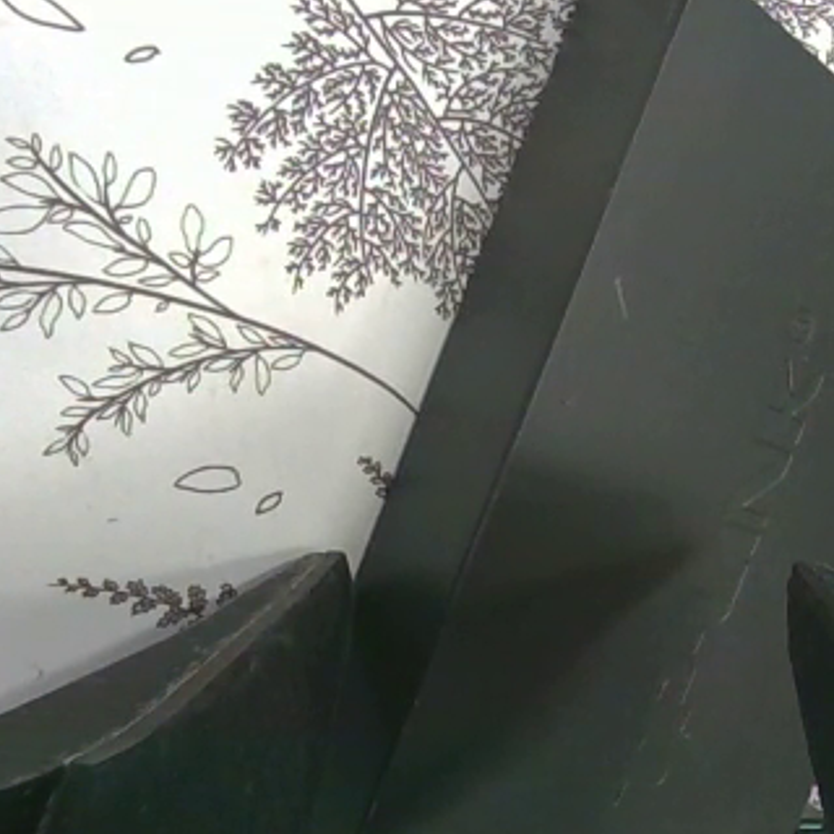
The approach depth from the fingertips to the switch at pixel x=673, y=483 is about 1.4cm.
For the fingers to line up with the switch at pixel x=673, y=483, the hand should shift 1.6cm right.
